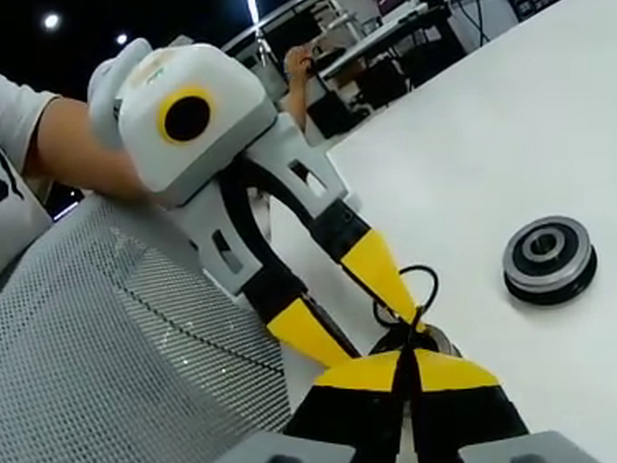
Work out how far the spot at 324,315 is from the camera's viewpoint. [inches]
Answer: 6.2
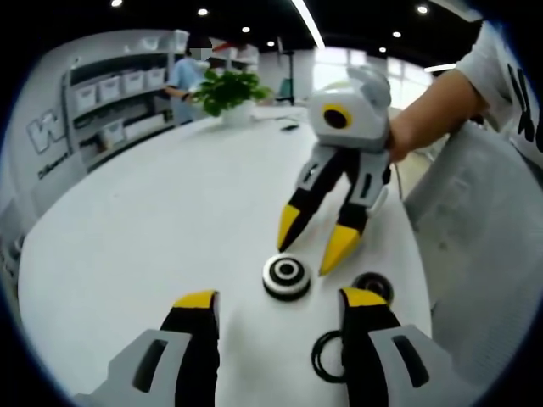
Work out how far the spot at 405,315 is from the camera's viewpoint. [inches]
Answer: 4.4
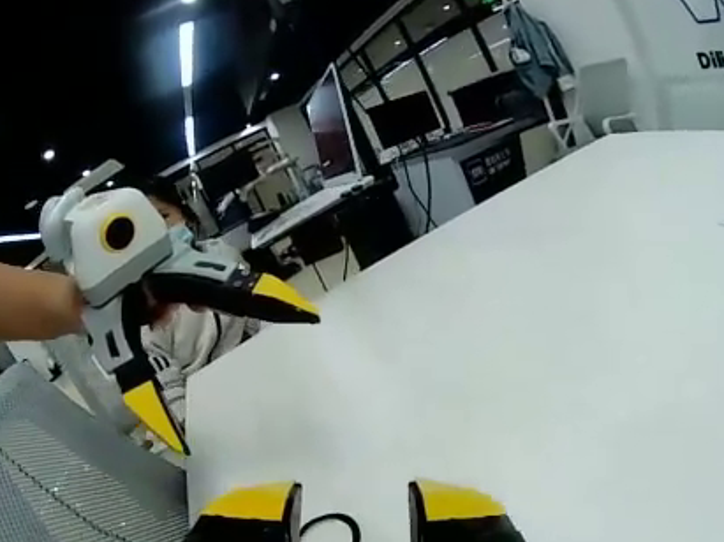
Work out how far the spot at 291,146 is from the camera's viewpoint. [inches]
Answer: 191.3
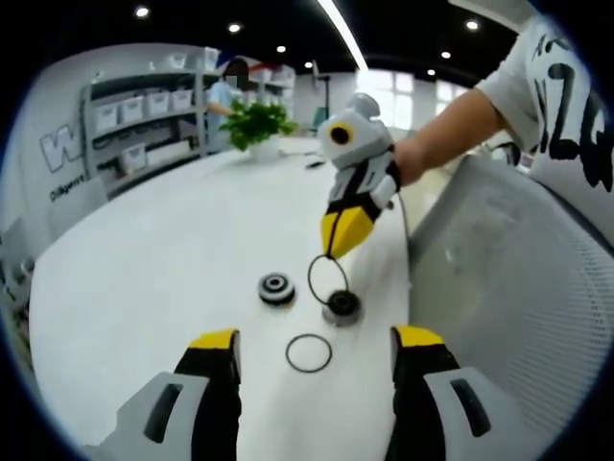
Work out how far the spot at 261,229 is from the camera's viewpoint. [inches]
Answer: 14.6
